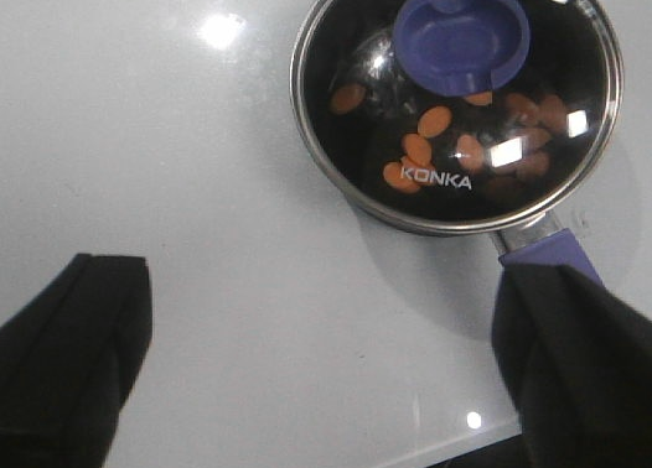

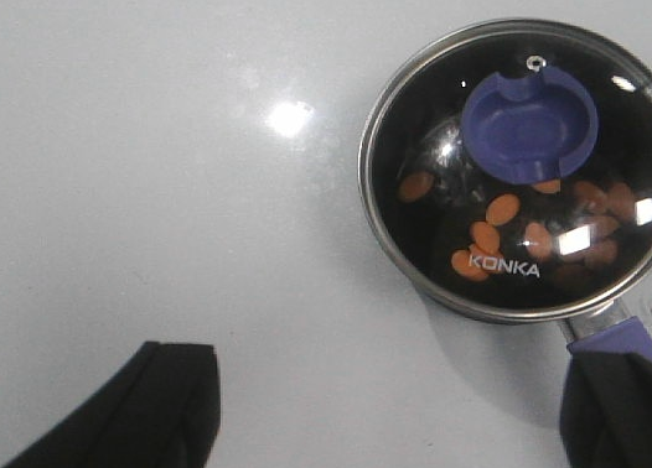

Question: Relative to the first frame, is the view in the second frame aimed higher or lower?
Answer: higher

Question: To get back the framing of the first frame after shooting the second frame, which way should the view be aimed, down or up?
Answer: down

